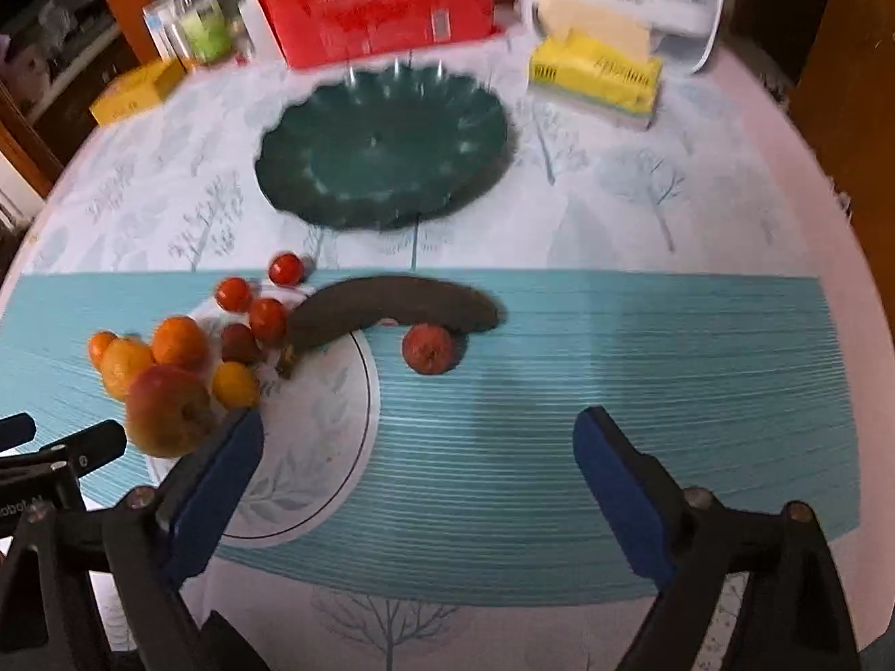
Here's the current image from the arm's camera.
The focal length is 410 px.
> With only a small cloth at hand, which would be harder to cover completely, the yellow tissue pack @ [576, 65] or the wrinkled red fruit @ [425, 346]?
the yellow tissue pack
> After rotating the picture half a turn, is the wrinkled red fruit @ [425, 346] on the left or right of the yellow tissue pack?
right
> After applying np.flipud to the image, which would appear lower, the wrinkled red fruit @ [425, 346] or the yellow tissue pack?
the yellow tissue pack
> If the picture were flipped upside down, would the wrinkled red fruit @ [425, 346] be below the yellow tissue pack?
no
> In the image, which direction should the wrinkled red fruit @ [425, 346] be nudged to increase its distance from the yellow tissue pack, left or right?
left
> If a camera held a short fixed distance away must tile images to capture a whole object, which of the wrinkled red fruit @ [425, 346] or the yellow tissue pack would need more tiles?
the yellow tissue pack
